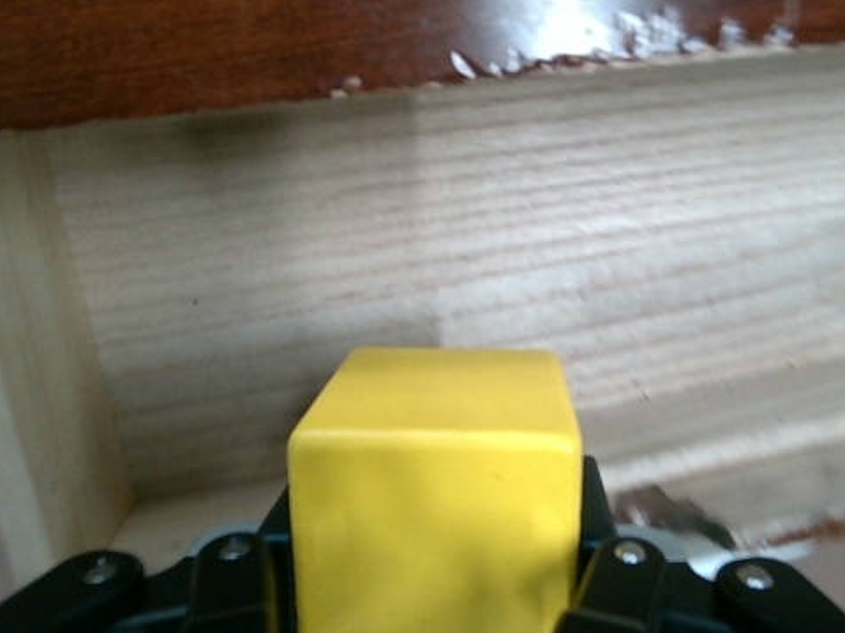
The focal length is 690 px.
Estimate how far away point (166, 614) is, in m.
0.104
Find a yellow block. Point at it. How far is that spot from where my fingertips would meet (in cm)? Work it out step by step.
Where the fingertips would meet: pixel (455, 492), depth ≈ 16.4 cm
Yellow block: pixel (434, 461), depth ≈ 12.3 cm
Forward = object depth − fingertip depth = 12.3 − 16.4 = -4.1 cm
Right of the fingertips ≈ -0.1 cm
Down from the fingertips ≈ -2.1 cm
Straight-line distance = √(forward² + right² + down²) = √((-4.1)² + (-0.1)² + (-2.1)²) = 4.6 cm
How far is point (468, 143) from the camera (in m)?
0.219
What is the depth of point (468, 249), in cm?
22.5
